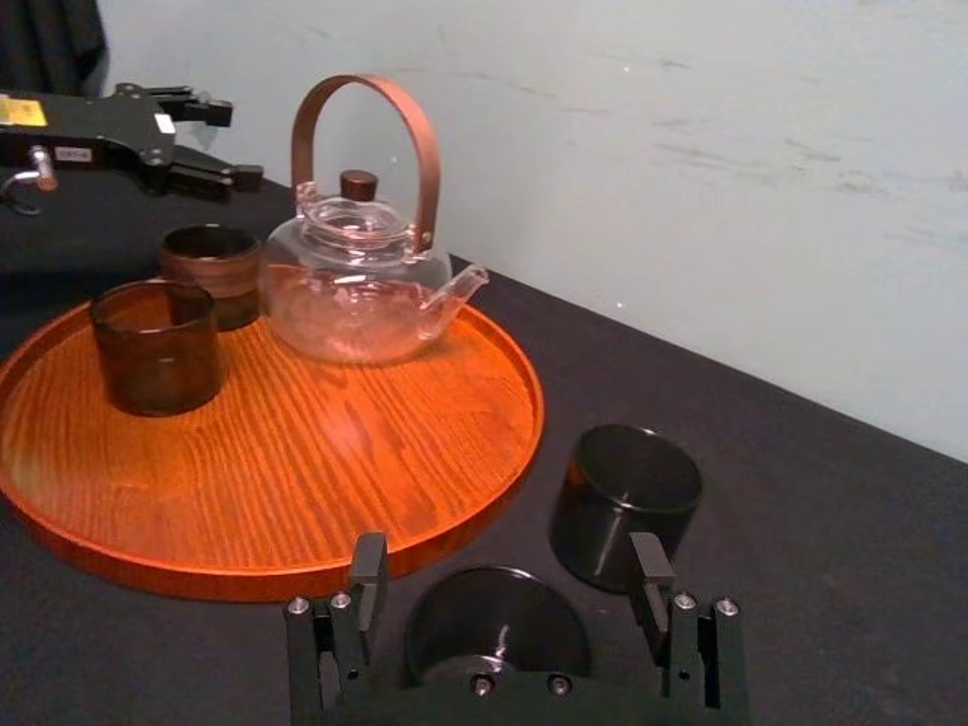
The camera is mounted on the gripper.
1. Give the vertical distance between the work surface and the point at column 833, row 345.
1.8 inches
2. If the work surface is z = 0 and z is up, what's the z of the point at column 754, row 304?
2.2 inches
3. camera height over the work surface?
9.5 inches
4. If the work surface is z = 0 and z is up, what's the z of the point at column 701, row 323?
0.9 inches
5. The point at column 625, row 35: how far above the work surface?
9.2 inches
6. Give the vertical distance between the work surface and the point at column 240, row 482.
0.0 inches
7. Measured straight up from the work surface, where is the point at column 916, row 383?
1.5 inches
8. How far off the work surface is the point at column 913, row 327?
3.2 inches
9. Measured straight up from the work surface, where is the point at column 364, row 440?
0.0 inches
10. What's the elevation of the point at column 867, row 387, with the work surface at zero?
0.8 inches
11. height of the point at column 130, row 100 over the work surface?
5.8 inches
